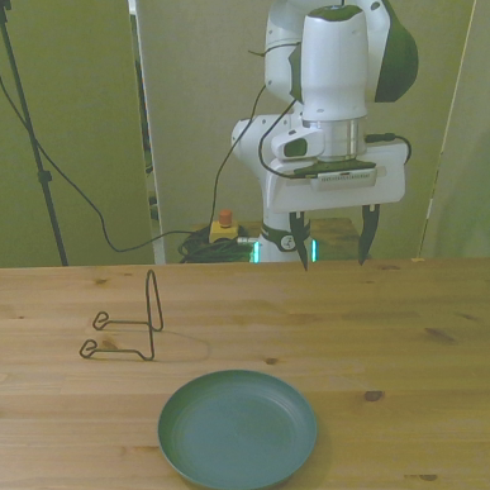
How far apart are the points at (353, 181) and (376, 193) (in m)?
0.038
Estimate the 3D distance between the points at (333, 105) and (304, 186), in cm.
11.4
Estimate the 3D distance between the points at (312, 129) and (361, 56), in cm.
10.2
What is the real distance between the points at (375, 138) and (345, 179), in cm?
6.6
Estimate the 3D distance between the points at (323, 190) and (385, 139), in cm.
10.6
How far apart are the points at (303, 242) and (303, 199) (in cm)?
6.9
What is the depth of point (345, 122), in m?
0.638
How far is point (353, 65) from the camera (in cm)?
60.2
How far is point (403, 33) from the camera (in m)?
0.671
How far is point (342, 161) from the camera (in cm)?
66.7
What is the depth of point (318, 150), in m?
0.653
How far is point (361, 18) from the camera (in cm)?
59.4
